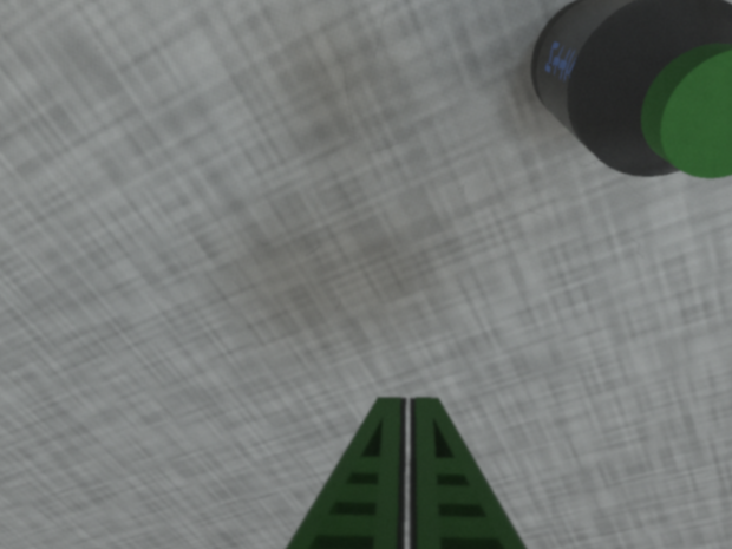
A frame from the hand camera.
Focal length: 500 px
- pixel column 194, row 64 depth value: 23.6 centimeters
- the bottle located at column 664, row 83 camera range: 11.8 centimeters
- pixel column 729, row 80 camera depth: 10.9 centimeters
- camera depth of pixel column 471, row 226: 25.8 centimeters
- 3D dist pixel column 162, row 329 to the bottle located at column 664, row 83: 28.8 centimeters
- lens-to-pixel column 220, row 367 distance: 32.4 centimeters
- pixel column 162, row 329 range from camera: 31.4 centimeters
